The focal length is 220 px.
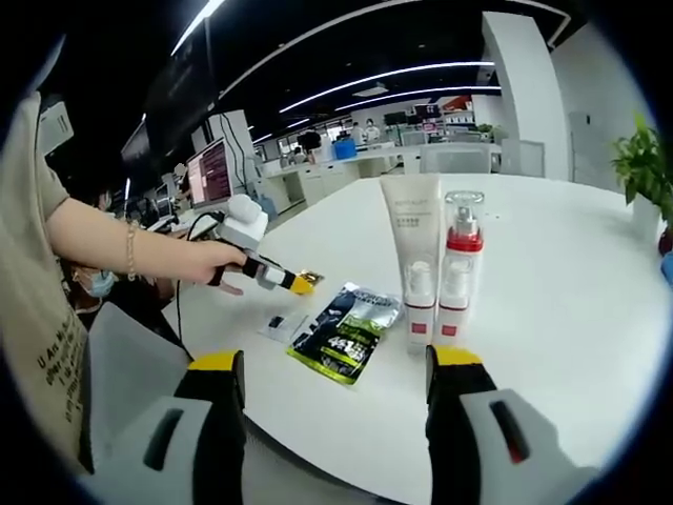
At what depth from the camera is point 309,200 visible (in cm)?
321.5

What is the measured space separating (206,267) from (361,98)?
5911mm

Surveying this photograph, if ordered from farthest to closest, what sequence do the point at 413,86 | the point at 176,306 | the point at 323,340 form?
the point at 413,86
the point at 176,306
the point at 323,340

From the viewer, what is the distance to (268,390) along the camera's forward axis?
0.224m

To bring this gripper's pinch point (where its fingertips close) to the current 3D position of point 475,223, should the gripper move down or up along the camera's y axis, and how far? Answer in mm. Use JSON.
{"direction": "up", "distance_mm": 81}

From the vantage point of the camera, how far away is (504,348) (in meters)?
0.183

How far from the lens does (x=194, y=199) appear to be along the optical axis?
0.794 m

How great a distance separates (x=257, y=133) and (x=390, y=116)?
11.098ft

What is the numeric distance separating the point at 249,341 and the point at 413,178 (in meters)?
0.318

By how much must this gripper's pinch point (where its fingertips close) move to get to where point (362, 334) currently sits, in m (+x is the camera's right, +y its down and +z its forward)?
(0.025, 0.051, 0.144)

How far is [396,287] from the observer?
0.343 m

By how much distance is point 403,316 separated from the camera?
0.287 metres

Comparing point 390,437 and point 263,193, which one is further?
point 263,193

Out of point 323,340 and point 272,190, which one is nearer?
point 323,340

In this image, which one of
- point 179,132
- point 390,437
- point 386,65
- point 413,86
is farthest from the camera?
point 413,86

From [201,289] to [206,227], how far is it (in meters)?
0.187

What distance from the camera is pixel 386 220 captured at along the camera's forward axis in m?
0.601

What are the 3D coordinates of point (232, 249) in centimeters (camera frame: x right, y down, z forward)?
(-14.9, -0.3, 30.1)

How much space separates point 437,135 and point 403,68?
1620 mm

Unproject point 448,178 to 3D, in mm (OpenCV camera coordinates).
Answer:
(520, -336, 874)

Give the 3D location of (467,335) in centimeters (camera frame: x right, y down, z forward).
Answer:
(16.4, 10.3, 22.4)

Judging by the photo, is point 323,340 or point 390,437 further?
point 323,340

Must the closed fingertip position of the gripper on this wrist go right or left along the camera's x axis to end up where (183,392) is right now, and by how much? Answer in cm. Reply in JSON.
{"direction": "left", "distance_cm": 7.1}

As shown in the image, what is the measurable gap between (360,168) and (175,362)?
307.8 cm

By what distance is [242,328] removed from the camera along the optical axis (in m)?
0.341

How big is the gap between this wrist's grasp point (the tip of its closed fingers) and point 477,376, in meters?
0.077

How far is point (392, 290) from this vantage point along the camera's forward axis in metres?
0.339
